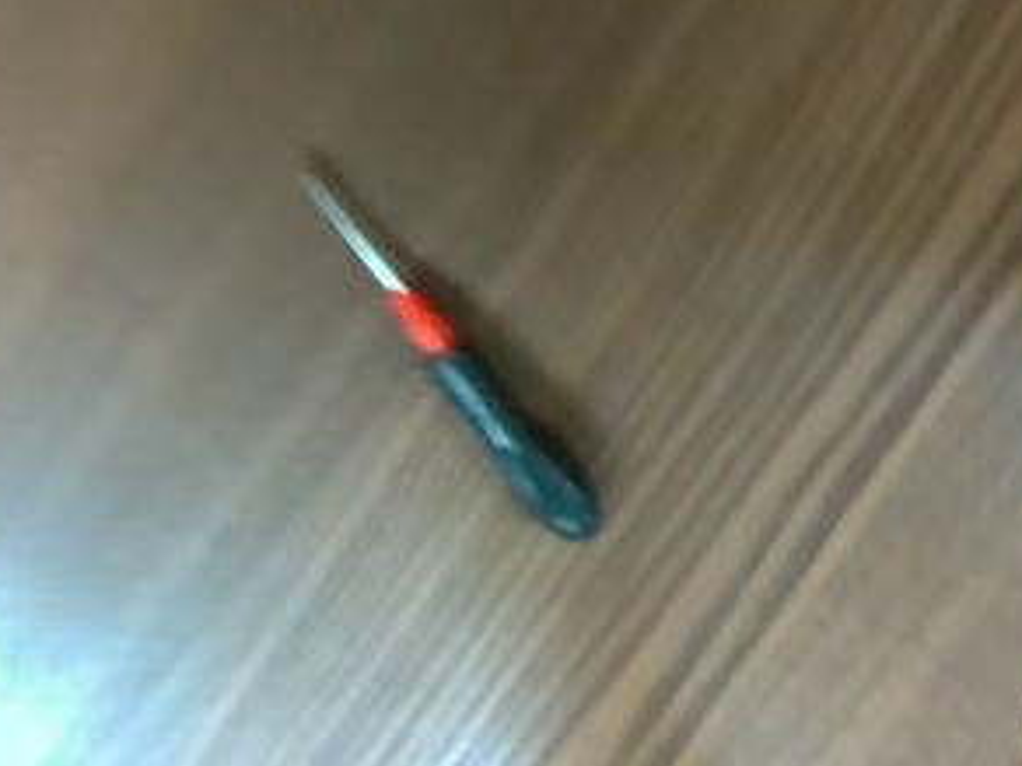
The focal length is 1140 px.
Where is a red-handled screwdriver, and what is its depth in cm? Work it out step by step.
Position in the image: (554, 494)
Edges: (308, 168), (586, 537)
Size in the image = sqrt((586 - 308)**2 + (537 - 168)**2) = 462 px
Actual size ~ 14.5 cm
Distance = focal length * actual size / size in the image = 1140 * 14.5 / 462 = 35.8 cm
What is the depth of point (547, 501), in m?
0.355
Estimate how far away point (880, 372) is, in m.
0.369
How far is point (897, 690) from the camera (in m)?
0.385
